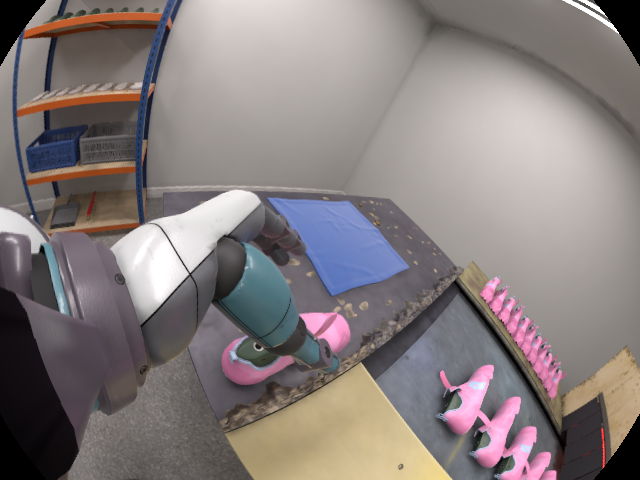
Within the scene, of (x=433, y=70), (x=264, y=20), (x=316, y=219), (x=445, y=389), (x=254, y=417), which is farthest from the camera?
(x=433, y=70)

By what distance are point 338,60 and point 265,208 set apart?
203.0cm

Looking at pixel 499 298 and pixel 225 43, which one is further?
pixel 225 43

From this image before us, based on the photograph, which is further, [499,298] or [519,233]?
[519,233]

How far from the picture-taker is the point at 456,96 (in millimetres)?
1548

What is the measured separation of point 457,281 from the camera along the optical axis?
71.4 centimetres

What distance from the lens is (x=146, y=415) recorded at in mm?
518

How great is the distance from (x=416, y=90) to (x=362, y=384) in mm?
2632

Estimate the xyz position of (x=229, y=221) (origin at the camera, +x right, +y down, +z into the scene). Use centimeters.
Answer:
(-4.5, -0.9, 10.2)

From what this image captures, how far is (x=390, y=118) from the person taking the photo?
2.175 meters

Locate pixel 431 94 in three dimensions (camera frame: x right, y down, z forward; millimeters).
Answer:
(1172, -1529, 1741)

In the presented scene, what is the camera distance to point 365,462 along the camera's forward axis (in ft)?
0.618

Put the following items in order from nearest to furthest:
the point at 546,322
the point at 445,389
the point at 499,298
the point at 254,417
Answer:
1. the point at 254,417
2. the point at 445,389
3. the point at 499,298
4. the point at 546,322

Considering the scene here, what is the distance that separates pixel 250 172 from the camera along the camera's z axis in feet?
6.294

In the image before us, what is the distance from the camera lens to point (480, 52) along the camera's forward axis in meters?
1.182

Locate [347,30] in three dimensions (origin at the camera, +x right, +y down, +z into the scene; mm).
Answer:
(234, -1781, 1248)

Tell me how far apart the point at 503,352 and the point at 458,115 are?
2.044 metres

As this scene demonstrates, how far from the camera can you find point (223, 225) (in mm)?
97

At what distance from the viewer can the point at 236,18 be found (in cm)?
84.5

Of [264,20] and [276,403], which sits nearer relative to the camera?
[276,403]

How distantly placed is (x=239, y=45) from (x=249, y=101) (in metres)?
0.473

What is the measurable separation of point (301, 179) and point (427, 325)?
2.098m

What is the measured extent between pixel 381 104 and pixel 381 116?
0.164 metres
